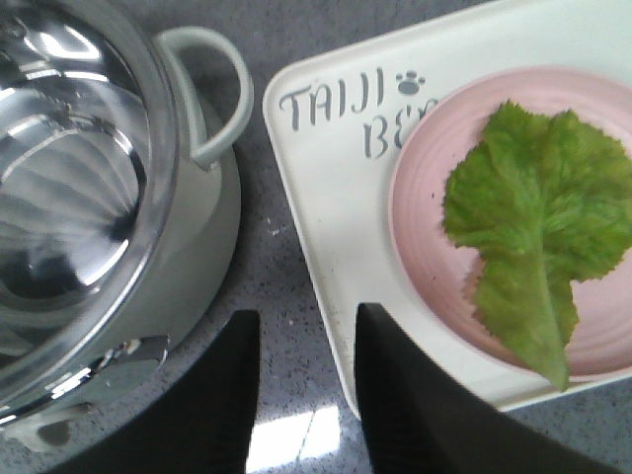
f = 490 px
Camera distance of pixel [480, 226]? 321 mm.
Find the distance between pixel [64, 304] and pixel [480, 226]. 279 mm.
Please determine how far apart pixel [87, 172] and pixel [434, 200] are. 243 mm.
